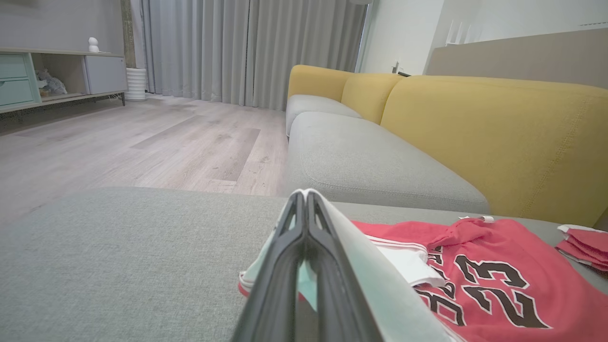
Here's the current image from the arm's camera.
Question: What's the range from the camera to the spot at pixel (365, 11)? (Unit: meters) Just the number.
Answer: 3.058

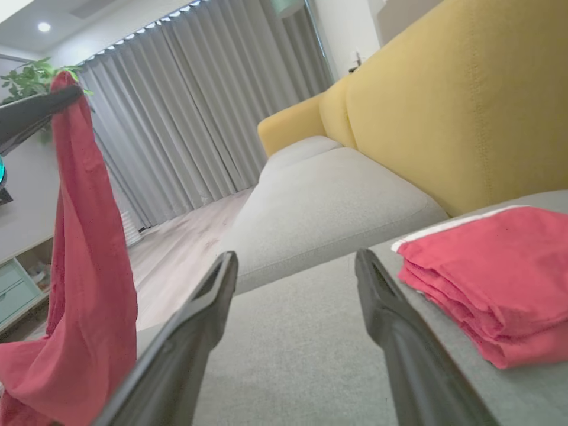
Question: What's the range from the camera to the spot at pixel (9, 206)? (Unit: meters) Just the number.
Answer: 2.393

